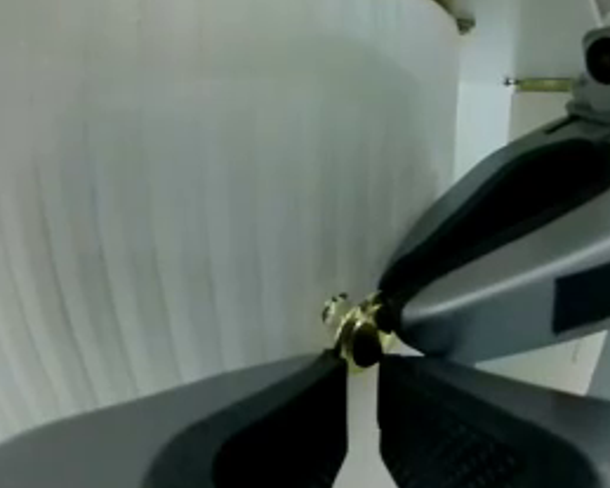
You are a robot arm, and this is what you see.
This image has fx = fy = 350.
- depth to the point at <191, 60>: 0.093 m
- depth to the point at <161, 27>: 0.088 m
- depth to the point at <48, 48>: 0.080 m
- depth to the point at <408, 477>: 0.099 m
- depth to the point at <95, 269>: 0.106 m
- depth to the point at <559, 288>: 0.083 m
